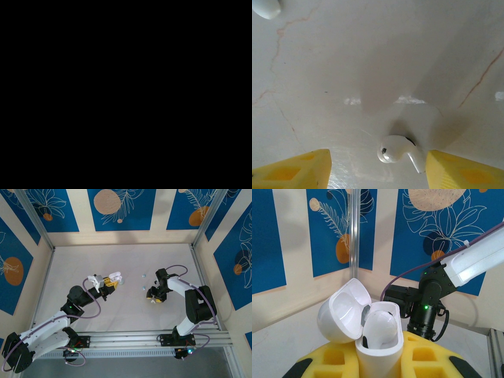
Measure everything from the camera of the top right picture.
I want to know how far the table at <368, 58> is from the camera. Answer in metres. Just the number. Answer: 0.083
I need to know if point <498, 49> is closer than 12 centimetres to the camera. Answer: Yes.
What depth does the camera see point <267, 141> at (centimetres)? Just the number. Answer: 15.6
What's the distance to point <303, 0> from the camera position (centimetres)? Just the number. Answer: 7.9
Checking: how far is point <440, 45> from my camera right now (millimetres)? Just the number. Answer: 71
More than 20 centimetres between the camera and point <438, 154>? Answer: No.
